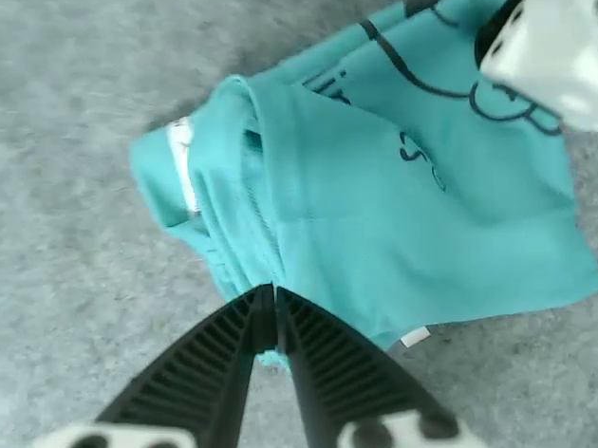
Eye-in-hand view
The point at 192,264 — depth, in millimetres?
221
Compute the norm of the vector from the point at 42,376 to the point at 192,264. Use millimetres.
109
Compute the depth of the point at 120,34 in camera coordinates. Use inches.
7.8
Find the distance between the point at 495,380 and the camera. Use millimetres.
233
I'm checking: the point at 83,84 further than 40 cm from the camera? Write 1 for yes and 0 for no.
0
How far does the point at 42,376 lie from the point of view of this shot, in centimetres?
23.8
